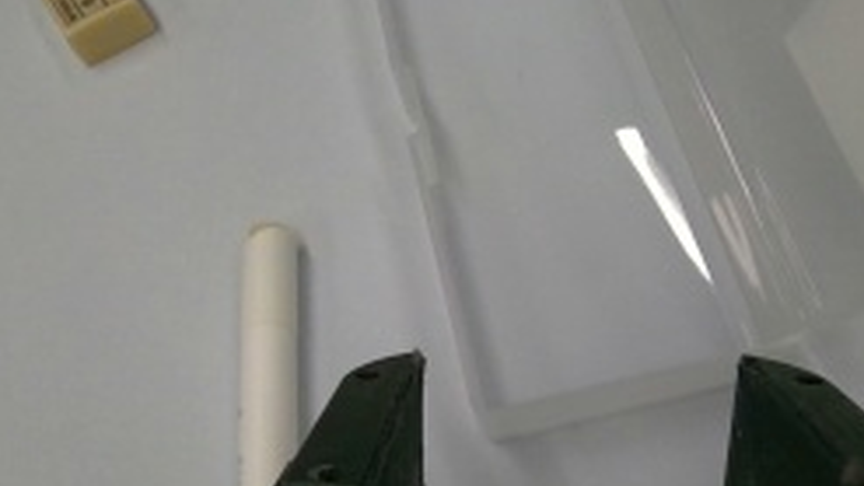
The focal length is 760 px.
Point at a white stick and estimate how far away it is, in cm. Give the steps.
Position in the image: (267, 347)
Opposite edges: (243, 368), (299, 368)
Span in pixels = 299 − 243 = 56 px
Physical span ≈ 1.2 cm
Distance from the camera = focal length × physical span ÷ span in pixels = 760 × 1.2 ÷ 56 = 16.3 cm
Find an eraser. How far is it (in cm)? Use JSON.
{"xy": [92, 1], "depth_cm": 21.5}
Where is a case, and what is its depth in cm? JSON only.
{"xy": [568, 201], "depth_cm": 19.4}
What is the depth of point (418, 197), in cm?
19.7
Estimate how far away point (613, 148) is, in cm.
20.0
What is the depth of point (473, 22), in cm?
22.0
